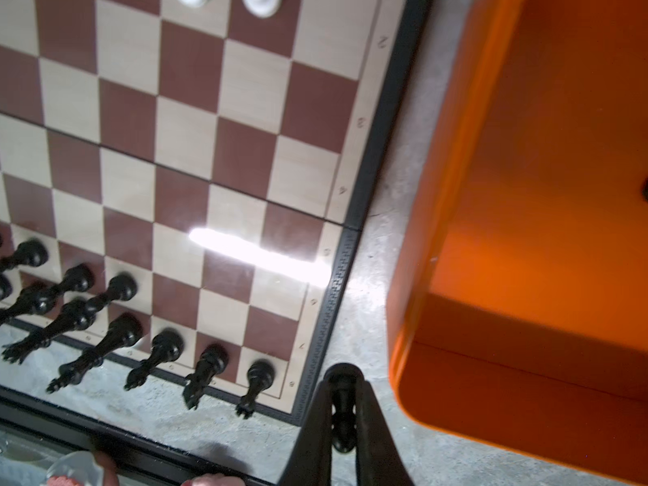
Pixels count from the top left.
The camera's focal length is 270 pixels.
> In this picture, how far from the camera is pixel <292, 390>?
18.6 cm
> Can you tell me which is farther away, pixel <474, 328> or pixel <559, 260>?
pixel <474, 328>
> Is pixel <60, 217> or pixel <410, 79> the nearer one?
pixel <410, 79>
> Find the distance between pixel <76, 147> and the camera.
15.6 cm
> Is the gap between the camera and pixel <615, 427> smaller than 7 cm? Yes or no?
no
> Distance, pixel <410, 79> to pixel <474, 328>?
13.5 cm
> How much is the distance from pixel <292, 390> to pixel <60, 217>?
17.2 cm
